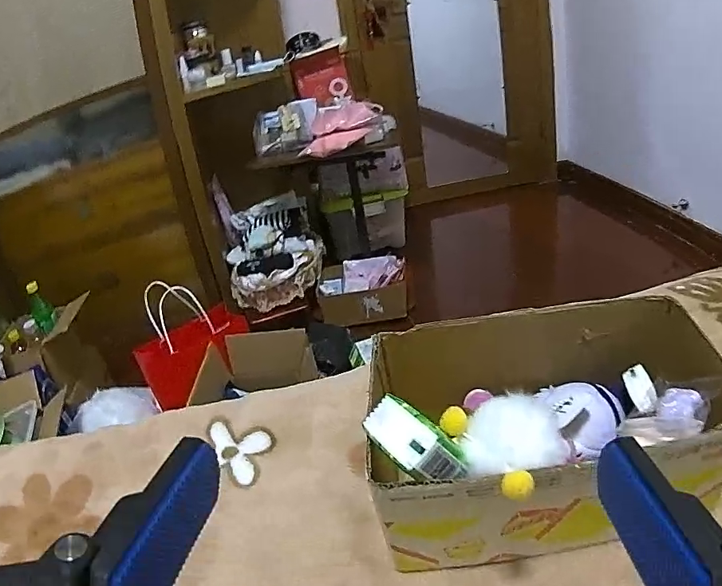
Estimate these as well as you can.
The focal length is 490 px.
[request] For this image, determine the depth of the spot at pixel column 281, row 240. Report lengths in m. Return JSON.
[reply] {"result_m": 1.330}
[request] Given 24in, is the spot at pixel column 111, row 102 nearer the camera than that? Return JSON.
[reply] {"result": false}
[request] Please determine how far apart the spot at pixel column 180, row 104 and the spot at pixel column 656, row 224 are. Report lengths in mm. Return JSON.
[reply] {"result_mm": 1650}
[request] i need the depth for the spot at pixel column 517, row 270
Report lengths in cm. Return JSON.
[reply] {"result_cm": 154.1}
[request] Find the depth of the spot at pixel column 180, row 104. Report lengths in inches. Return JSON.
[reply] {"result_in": 44.4}
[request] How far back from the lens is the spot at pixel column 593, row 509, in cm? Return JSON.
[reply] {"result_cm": 25.6}
